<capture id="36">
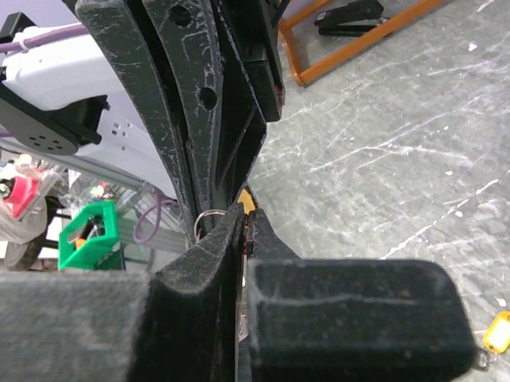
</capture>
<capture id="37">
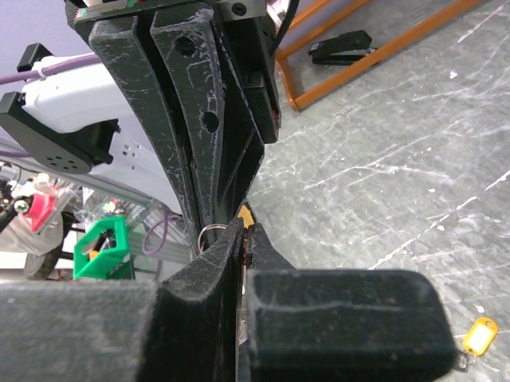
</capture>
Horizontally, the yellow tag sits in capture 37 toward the right.
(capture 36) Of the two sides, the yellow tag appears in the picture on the right.
